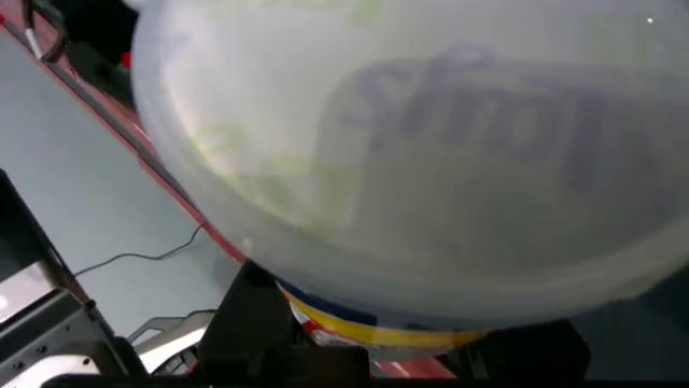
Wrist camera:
nearer of the point at column 44, row 140 and the point at column 109, row 292 = The point at column 109, row 292
measured depth of the point at column 71, row 254 = 1.3 m
closer one (the point at column 624, row 318, the point at column 53, row 224) = The point at column 624, row 318
the point at column 66, row 119 depth (from camera) = 1.5 m
the point at column 71, row 254 → the point at column 624, row 318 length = 1.6 m
the point at column 44, row 140 ↔ the point at column 53, row 224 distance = 0.4 m
